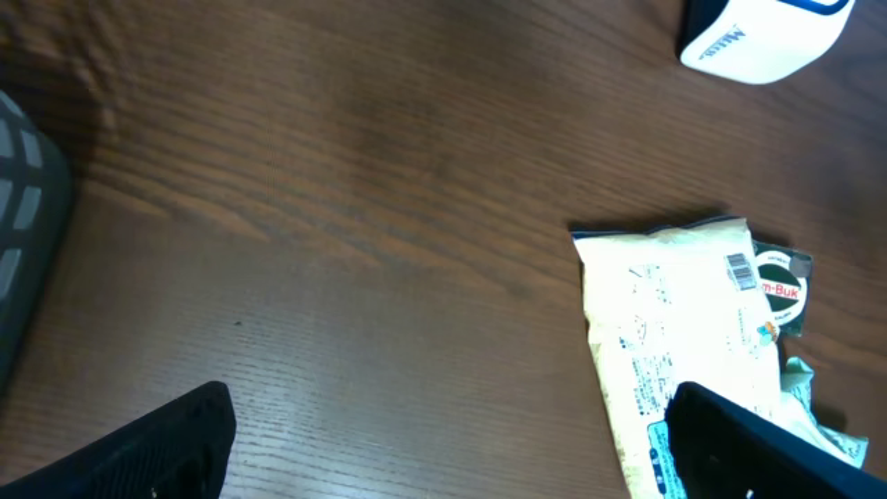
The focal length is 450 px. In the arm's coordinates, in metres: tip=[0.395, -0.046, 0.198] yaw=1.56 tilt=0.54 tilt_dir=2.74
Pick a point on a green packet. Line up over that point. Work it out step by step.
Green packet: pixel (783, 264)
Where the gripper would land: (375, 312)
Error right in the picture ≈ 0.298 m
Error up in the picture ≈ 0.035 m
Picture right, in the arm's axes = (cos(yaw), sin(yaw)) = (cos(1.56), sin(1.56)) = (0.011, 1.000)
Picture up, in the arm's axes = (-sin(yaw), cos(yaw)) = (-1.000, 0.011)
Move = error right * picture right + error up * picture up = 0.298 * (0.011, 1.000) + 0.035 * (-1.000, 0.011) = (-0.032, 0.298) m
Target = tip + move = (0.395, -0.046) + (-0.032, 0.298) = (0.363, 0.252) m
Distance to move = sqrt((-0.032)^2 + 0.298^2) = 0.300 m
Lined up before the move (within 0.02 m)? 0.300 >= 0.02, so no
